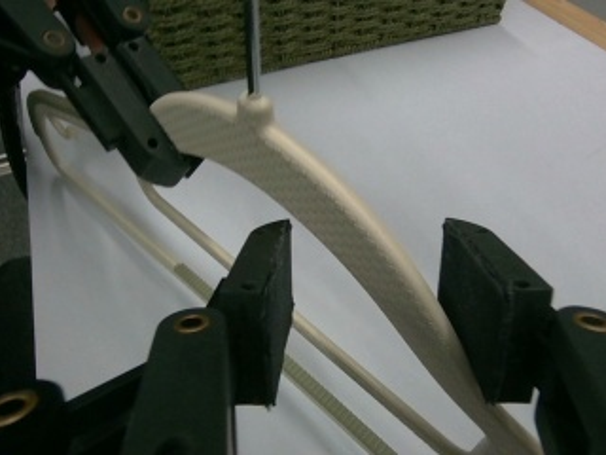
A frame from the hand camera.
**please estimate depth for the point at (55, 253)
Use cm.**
24.1 centimeters

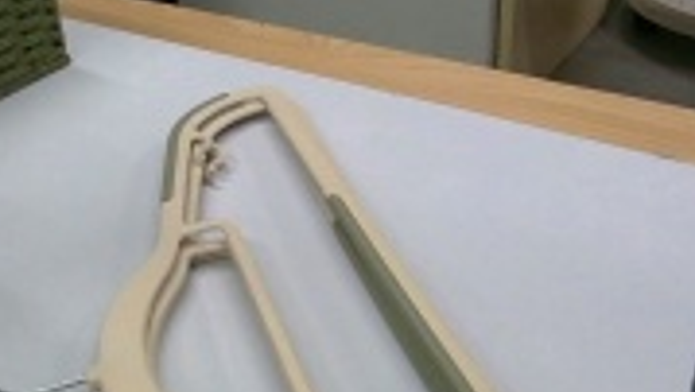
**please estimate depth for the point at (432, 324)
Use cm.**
34.0 centimeters

